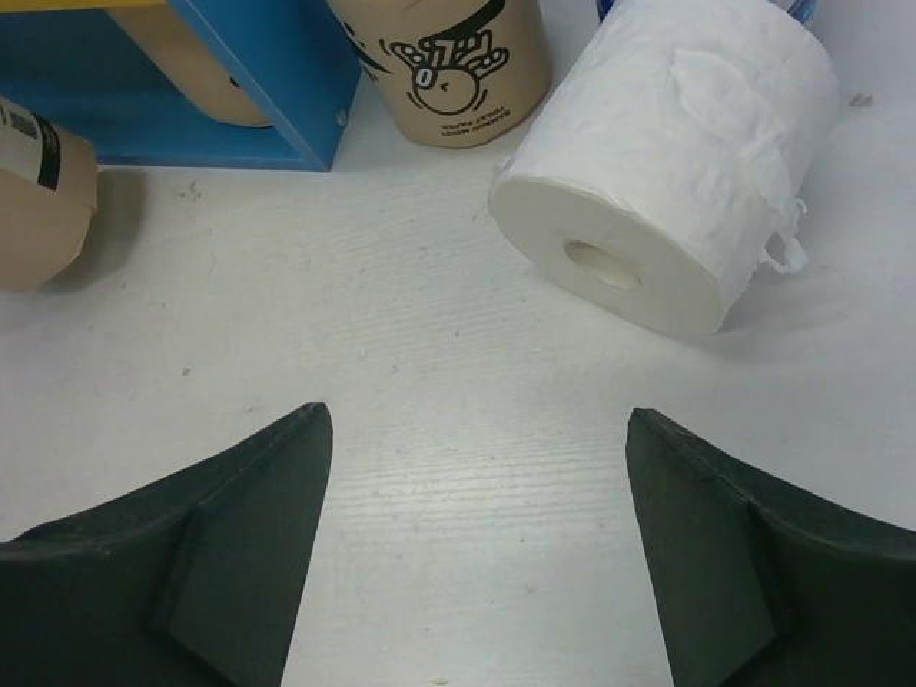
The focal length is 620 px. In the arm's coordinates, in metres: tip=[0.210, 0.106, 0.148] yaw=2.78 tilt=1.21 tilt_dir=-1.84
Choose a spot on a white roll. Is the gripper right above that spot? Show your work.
White roll: pixel (643, 193)
Going straight down, the gripper lands at: (559, 484)
Offset right in the image ≈ 0.045 m
Offset up in the image ≈ 0.084 m
Image right, in the arm's axes = (cos(yaw), sin(yaw)) = (cos(2.78), sin(2.78)) = (-0.935, 0.354)
Image up, in the arm's axes = (-sin(yaw), cos(yaw)) = (-0.354, -0.935)
Move = offset right * image right + offset up * image up = 0.045 * (-0.935, 0.354) + 0.084 * (-0.354, -0.935) = (-0.072, -0.063) m
Goal = tip + move = (0.210, 0.106) + (-0.072, -0.063) = (0.138, 0.043) m
Length of the move = sqrt((-0.072)^2 + (-0.063)^2) = 0.096 m
Lined up (within 0.02 m)? 0.096 >= 0.02, so no
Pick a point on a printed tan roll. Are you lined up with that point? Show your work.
Printed tan roll: pixel (454, 53)
Going straight down, the gripper lands at: (559, 484)
Offset right in the image ≈ -0.035 m
Offset up in the image ≈ 0.196 m
Image right, in the arm's axes = (cos(yaw), sin(yaw)) = (cos(2.78), sin(2.78)) = (-0.935, 0.354)
Image up, in the arm's axes = (-sin(yaw), cos(yaw)) = (-0.354, -0.935)
Move = offset right * image right + offset up * image up = -0.035 * (-0.935, 0.354) + 0.196 * (-0.354, -0.935) = (-0.037, -0.196) m
Goal = tip + move = (0.210, 0.106) + (-0.037, -0.196) = (0.173, -0.090) m
Length of the move = sqrt((-0.037)^2 + (-0.196)^2) = 0.199 m
Lined up (within 0.02 m)? 0.199 >= 0.02, so no
